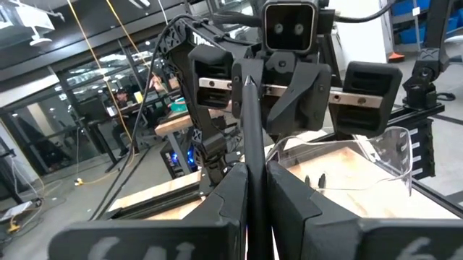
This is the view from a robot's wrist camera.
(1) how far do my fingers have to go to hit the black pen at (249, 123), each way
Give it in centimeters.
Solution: Left by 0.2cm / up by 1.8cm / forward by 1.8cm.
